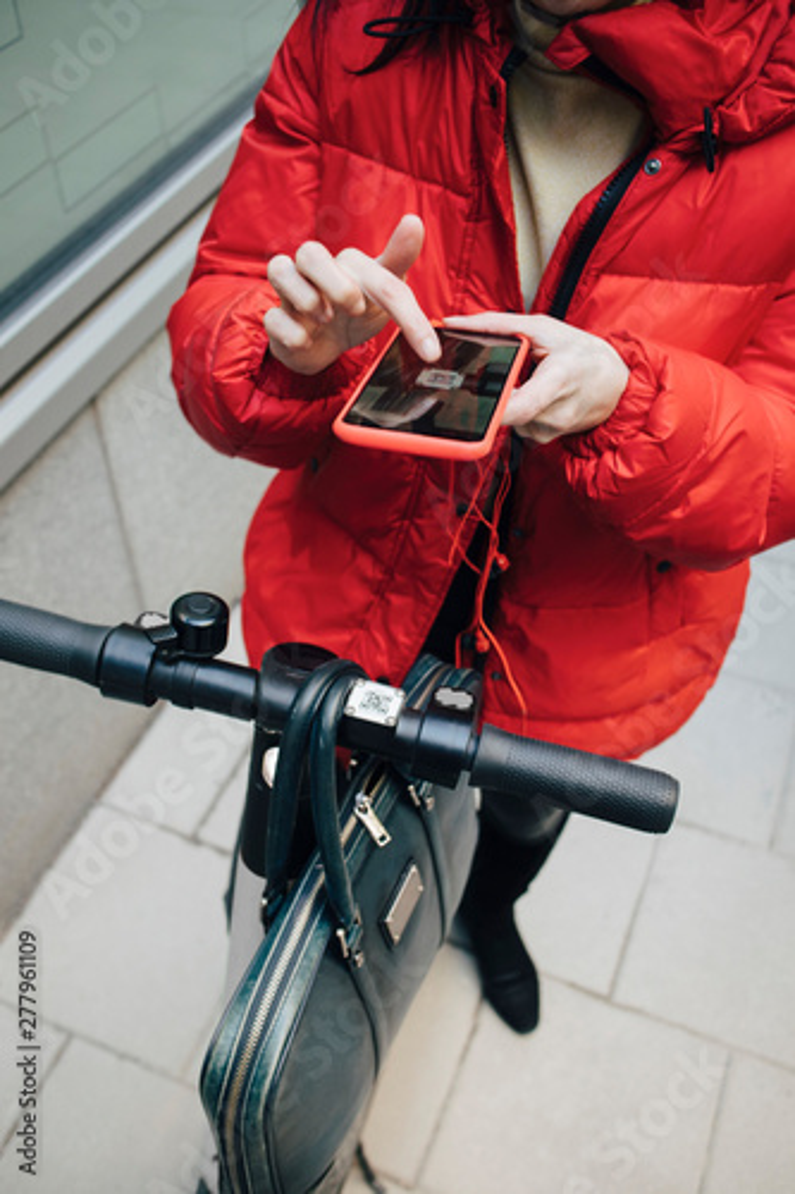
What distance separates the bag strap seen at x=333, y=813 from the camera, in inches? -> 33.7 in.
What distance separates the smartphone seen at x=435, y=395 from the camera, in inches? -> 35.5 in.
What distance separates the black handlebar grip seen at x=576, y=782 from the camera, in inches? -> 33.2 in.
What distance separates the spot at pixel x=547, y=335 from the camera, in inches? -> 36.7 in.
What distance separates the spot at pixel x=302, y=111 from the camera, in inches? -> 42.6 in.
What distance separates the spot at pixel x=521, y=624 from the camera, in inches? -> 46.2 in.
